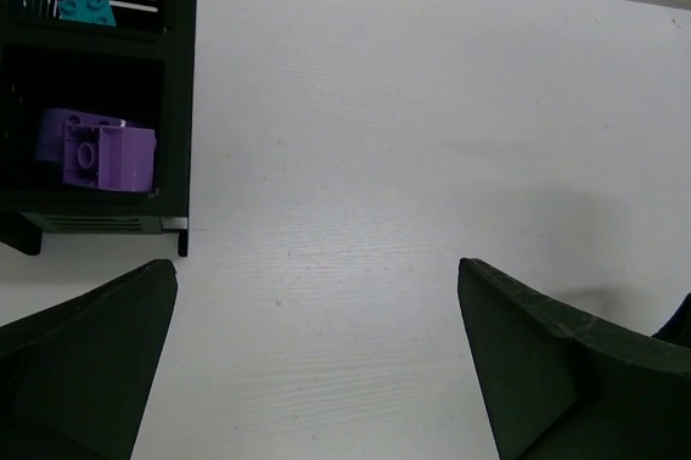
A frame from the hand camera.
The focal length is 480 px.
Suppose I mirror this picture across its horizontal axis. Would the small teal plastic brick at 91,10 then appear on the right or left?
left
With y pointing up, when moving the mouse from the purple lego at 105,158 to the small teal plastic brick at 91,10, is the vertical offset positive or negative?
positive
